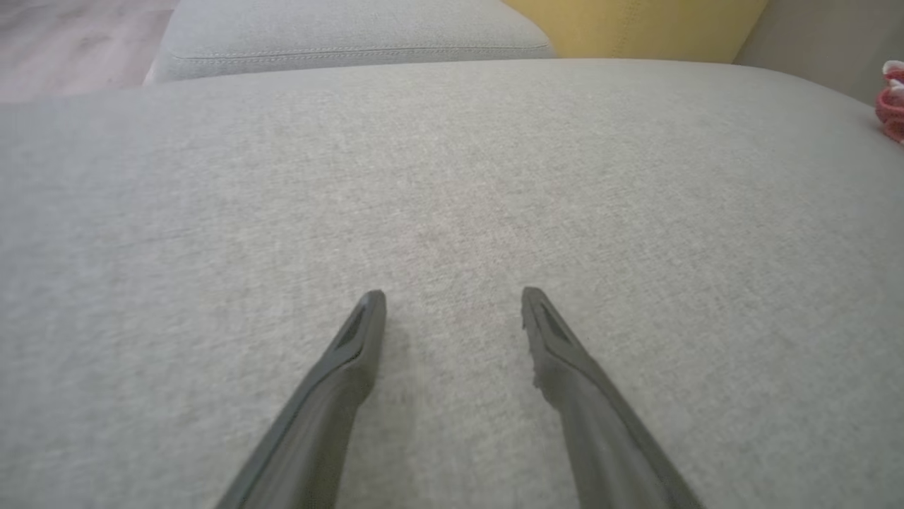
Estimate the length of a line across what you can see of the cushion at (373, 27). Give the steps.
Real size: about 49.4 cm
Opposite edges: (161, 41), (526, 18)
Size in the image = sqrt((526 - 161)^2 + (41 - 18)^2) = 366 px
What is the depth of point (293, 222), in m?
0.13
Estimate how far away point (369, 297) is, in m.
0.10
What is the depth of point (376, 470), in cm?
8.2
